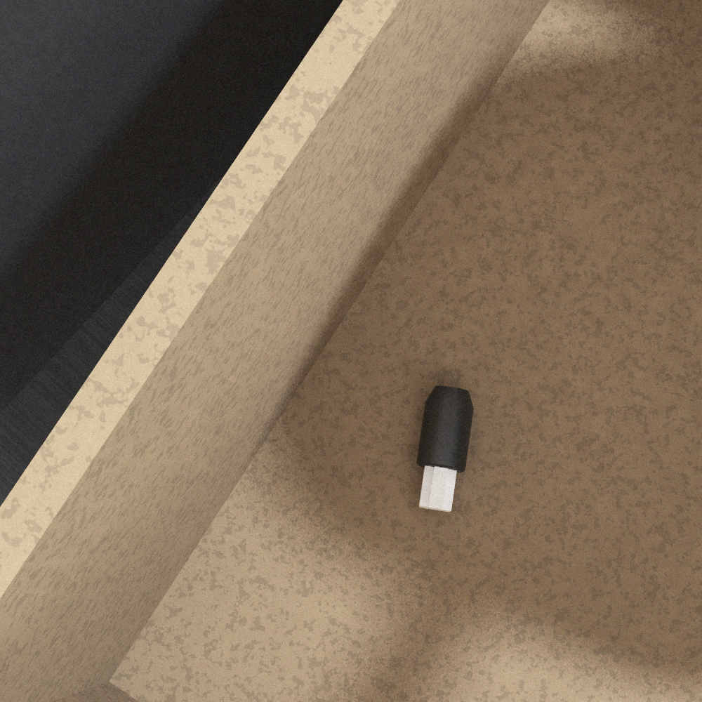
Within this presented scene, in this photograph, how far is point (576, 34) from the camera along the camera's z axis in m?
0.510

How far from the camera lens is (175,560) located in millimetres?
447

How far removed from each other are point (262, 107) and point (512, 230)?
105 mm

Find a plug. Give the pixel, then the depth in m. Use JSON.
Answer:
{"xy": [444, 444], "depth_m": 0.466}

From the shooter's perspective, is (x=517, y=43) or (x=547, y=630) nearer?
(x=547, y=630)

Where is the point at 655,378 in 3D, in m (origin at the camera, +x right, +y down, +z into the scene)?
(0.113, 0.010, 0.485)

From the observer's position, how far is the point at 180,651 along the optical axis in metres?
0.468

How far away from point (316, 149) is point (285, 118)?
0.015 m

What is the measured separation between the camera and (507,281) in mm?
492

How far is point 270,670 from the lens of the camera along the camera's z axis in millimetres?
467

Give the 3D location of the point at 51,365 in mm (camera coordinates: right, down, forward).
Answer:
(-113, 5, 491)

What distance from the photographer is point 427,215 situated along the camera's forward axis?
0.497 meters

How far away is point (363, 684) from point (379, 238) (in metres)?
0.159

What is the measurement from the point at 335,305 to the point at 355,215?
71mm

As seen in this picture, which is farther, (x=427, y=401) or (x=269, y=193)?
(x=427, y=401)

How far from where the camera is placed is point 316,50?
10.99 inches

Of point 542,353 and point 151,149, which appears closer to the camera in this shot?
point 151,149

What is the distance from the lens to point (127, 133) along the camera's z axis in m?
0.399
